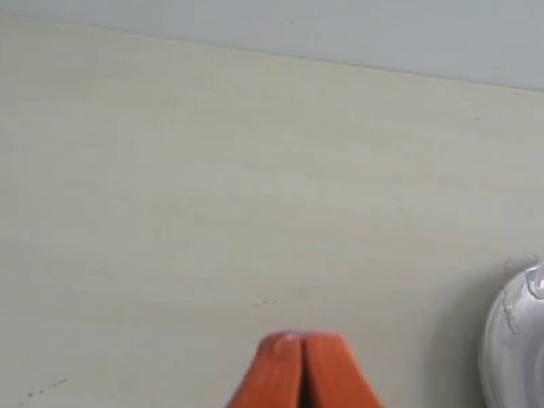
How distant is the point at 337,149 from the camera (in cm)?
52.2

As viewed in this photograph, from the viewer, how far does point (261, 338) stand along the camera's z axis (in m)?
0.349

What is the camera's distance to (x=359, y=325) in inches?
14.35

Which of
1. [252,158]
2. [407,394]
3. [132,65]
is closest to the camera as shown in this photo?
[407,394]

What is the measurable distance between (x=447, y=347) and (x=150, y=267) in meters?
0.171

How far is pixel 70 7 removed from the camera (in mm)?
656

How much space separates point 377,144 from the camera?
1.753ft

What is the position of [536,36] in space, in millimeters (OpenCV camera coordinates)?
(248, -157, 628)

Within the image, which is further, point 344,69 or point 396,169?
point 344,69

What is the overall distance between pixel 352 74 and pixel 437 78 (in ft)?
0.281

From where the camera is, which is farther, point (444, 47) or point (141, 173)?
point (444, 47)

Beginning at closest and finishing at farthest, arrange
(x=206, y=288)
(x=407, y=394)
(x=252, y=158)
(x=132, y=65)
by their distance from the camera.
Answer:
(x=407, y=394)
(x=206, y=288)
(x=252, y=158)
(x=132, y=65)

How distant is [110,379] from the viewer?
1.050 feet

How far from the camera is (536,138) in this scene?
0.570 meters

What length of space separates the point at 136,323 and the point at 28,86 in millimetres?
281

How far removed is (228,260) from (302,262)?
0.044 m

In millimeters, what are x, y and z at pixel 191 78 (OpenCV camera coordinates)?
(-70, -110, 595)

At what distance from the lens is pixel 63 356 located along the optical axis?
329 millimetres

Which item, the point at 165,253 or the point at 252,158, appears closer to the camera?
the point at 165,253

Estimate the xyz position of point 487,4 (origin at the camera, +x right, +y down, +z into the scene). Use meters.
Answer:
(0.197, -0.183, 0.616)

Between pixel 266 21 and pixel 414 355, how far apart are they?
0.397 metres

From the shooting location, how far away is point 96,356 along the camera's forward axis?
0.331 meters

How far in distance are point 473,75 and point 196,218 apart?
0.360 m
